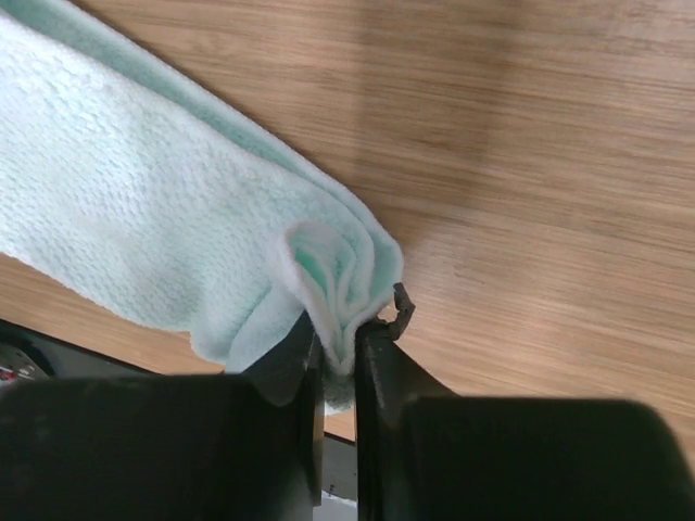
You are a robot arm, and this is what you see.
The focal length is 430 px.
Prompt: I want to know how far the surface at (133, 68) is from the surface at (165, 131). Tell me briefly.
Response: Roughly 1.9 cm.

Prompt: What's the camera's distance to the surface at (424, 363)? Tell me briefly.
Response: Looks like 18.5 cm.

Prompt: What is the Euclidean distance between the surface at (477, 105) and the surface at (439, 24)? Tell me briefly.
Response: About 2.1 cm, straight-line.

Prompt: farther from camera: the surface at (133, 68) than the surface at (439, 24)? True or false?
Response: true

